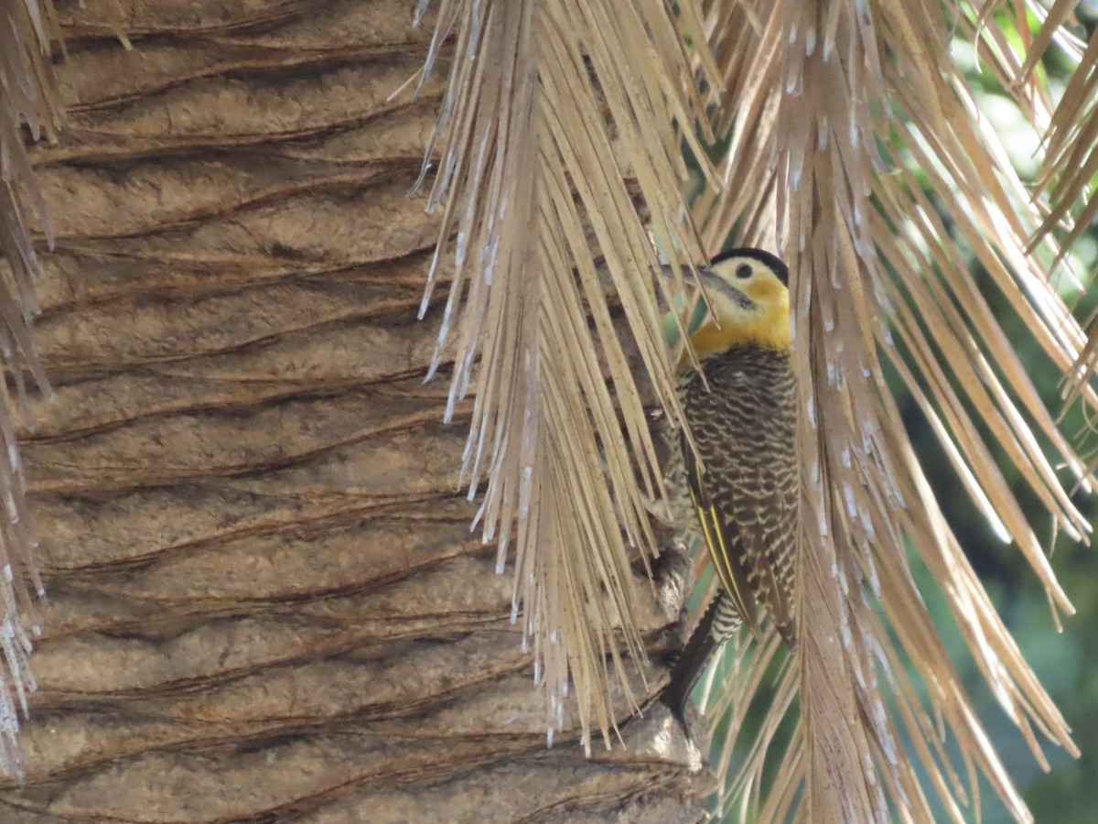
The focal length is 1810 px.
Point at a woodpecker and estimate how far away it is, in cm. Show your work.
Location: (737, 456)
Opposite edges: (679, 716), (748, 248)
Size in pixels = √((748 − 679)² + (716 − 248)²) = 473 px
True size ≈ 26.0 cm
Distance from the camera = focal length × true size / size in pixels = 1810 × 26.0 / 473 = 99.5 cm
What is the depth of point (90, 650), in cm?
71.6
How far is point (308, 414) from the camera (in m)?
0.739
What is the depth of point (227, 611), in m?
0.728
